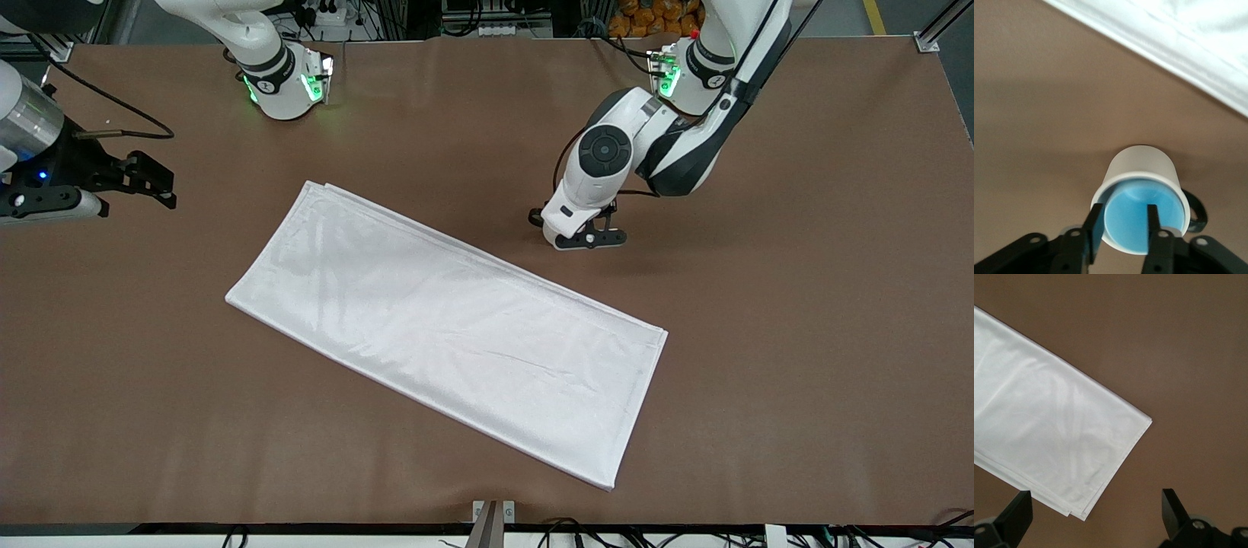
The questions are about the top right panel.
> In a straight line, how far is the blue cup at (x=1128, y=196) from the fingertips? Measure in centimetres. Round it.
5 cm away.
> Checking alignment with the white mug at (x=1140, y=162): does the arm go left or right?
Right.
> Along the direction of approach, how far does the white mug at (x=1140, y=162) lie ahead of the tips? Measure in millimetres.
60 mm from the fingertips.
